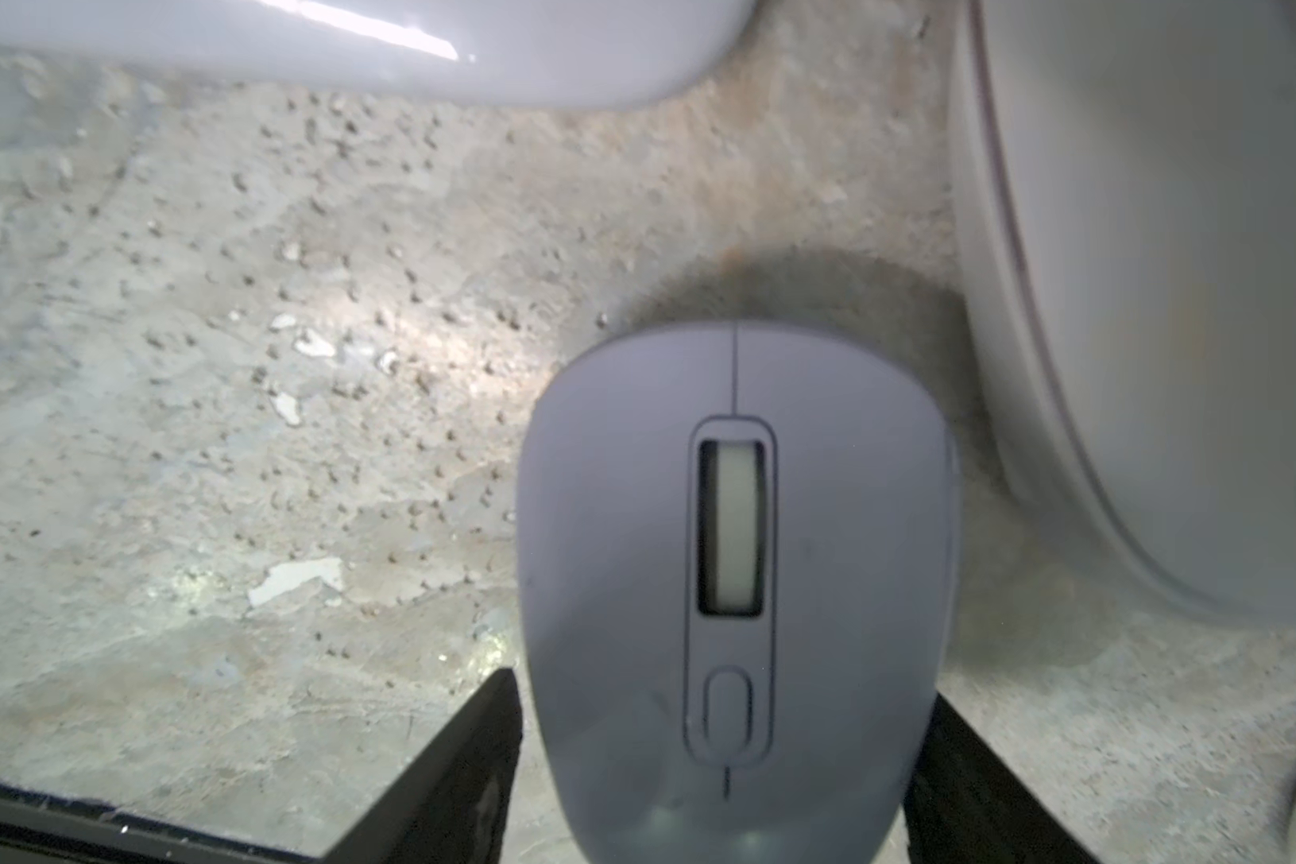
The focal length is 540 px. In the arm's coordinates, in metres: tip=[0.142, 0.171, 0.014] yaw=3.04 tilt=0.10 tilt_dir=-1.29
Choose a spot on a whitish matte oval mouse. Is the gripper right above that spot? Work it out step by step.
Whitish matte oval mouse: at (722, 733)
Going straight down, the gripper lands at: (696, 643)
Gap right in the picture: about 0.004 m
Gap up in the picture: about 0.020 m (as if seen from straight overhead; perspective puts the point's pixel below the landing spot)
Picture right, in the arm's axes = (cos(yaw), sin(yaw)) = (cos(3.04), sin(3.04)) = (-0.995, 0.101)
Picture up, in the arm's axes = (-sin(yaw), cos(yaw)) = (-0.101, -0.995)
Move = gap right * picture right + gap up * picture up = 0.004 * (-0.995, 0.101) + 0.020 * (-0.101, -0.995) = (-0.006, -0.019) m
Target = tip + move = (0.142, 0.171) + (-0.006, -0.019) = (0.136, 0.152) m
Distance to move = sqrt((-0.006)^2 + (-0.019)^2) = 0.01992 m
Lined up (within 0.02 m)? 0.01992 < 0.02, so yes
